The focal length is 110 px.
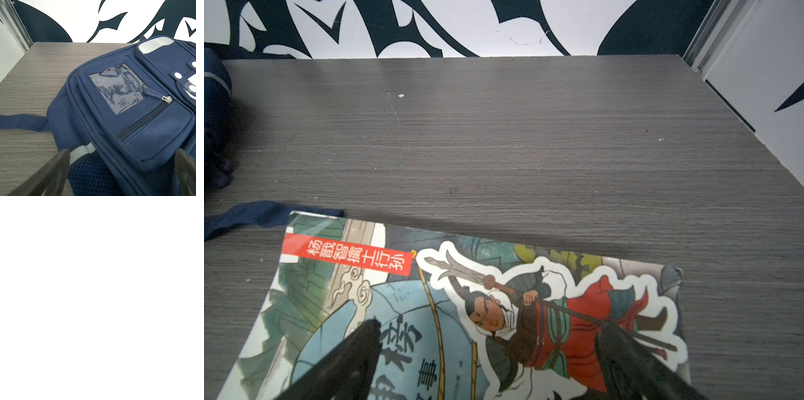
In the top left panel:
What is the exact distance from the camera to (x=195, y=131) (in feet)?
0.391

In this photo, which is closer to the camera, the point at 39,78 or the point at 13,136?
the point at 13,136

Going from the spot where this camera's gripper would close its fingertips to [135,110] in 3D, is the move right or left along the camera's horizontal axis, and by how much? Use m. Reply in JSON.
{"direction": "right", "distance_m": 0.032}

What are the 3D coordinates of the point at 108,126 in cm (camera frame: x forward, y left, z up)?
(12.6, -1.3, -3.1)

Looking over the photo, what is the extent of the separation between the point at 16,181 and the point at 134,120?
0.544 feet

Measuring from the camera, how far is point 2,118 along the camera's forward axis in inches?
8.98

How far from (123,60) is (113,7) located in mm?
248

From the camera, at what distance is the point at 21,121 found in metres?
0.219

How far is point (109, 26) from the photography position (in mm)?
389

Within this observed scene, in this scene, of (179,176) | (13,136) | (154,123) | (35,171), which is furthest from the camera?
(13,136)

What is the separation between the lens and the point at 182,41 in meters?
0.247

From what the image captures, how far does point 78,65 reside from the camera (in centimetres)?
31.9

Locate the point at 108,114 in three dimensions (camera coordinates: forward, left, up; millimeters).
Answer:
(139, -14, -20)

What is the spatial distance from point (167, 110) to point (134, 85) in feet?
0.201

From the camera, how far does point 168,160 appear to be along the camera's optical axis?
0.342 ft

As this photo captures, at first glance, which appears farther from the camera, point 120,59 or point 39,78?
point 39,78

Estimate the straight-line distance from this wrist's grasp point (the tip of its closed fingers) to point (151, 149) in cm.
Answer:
4.0

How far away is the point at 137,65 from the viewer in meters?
0.204

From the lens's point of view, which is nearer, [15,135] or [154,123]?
[154,123]

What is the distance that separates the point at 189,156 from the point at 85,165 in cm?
9.6

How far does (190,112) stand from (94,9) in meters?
0.397

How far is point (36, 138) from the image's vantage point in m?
0.200

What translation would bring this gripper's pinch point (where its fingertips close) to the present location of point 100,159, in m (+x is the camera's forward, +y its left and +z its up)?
(0.027, 0.015, -0.013)

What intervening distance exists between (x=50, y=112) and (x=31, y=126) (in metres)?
0.064

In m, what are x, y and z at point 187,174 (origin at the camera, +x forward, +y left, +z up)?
(0.069, -0.064, -0.052)

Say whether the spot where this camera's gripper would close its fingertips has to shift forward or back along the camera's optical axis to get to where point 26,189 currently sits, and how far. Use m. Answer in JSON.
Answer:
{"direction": "back", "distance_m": 0.027}

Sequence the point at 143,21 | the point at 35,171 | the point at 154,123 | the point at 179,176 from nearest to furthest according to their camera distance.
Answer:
the point at 179,176 → the point at 154,123 → the point at 35,171 → the point at 143,21
